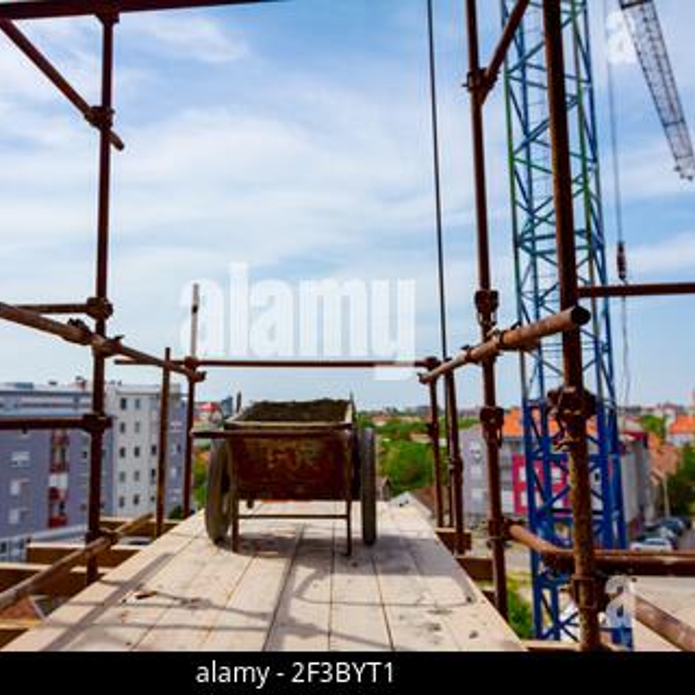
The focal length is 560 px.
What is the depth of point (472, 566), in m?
4.160
